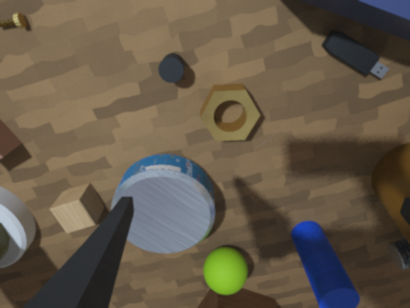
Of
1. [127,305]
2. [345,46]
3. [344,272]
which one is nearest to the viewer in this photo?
[345,46]

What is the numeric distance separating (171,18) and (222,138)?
93mm

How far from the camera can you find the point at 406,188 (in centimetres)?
21.6

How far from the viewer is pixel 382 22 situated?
17.8 cm

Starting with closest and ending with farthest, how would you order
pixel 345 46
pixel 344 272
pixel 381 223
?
pixel 345 46
pixel 344 272
pixel 381 223

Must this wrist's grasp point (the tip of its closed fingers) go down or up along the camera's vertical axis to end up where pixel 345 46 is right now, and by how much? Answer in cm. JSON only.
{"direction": "up", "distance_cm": 9.3}

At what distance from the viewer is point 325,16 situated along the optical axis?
20.7 cm

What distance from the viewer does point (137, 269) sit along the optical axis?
312mm

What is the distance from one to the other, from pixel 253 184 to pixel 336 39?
13.2 centimetres

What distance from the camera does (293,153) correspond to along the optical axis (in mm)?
254

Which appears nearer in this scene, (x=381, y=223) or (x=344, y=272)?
(x=344, y=272)

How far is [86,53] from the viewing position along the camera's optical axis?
21.5 centimetres

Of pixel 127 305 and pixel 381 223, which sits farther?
pixel 127 305

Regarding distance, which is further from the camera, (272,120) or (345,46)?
(272,120)

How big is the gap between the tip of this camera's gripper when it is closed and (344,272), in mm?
172

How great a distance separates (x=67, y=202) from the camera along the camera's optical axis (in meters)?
0.242

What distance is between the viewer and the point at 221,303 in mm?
296

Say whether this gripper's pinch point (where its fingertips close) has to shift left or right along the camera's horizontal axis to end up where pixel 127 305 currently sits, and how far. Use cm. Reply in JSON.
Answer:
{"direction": "left", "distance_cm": 11.1}

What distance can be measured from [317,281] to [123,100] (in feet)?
0.683

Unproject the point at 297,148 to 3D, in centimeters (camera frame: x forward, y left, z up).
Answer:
(25.2, -7.9, 0.5)

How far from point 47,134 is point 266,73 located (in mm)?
183

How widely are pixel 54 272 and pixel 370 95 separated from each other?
34.6 cm

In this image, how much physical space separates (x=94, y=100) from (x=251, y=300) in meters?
0.256

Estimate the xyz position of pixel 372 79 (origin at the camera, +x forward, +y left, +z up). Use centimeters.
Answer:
(22.7, -12.9, 5.7)

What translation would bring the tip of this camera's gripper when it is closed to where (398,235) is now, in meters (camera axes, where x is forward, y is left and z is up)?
(0.191, -0.172, -0.064)

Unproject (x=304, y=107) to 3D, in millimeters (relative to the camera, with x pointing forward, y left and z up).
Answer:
(236, -79, 38)

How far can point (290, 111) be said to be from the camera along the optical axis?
238 mm
